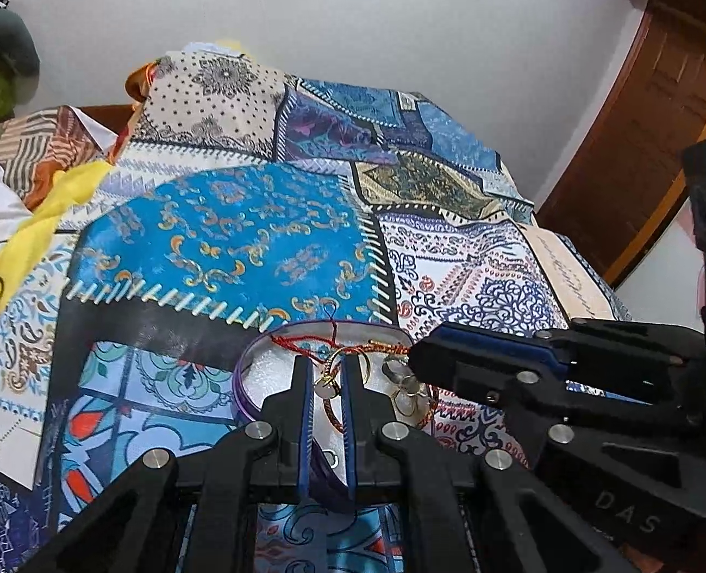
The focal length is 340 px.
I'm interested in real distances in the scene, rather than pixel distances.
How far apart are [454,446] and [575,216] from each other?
2.137 m

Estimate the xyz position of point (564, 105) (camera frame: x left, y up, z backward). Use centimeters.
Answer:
(-133.7, 110.1, -153.3)

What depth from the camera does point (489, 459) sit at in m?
0.068

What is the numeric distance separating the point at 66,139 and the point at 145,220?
70.8 cm

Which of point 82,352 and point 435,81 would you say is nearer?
point 82,352

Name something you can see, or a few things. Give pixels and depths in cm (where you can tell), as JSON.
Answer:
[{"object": "wooden door", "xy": [654, 112]}, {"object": "red thread bracelet", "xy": [298, 344]}, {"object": "small gold ring", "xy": [325, 390]}, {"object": "quilt", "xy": [230, 242], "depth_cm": 22.4}]

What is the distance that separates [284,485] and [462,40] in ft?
5.606

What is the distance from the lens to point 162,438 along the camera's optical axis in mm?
129

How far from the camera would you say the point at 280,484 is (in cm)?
6.6

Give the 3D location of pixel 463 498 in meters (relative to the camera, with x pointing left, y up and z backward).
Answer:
(-0.027, -0.051, -0.065)

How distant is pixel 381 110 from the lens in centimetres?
69.8

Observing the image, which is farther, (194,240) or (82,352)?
(194,240)

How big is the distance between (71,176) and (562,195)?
240.3cm

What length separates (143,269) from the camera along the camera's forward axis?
171 millimetres

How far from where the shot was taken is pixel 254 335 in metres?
0.184

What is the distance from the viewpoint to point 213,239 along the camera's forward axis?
21.2 centimetres

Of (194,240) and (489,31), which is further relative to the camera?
(489,31)

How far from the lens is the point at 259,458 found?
0.072 metres
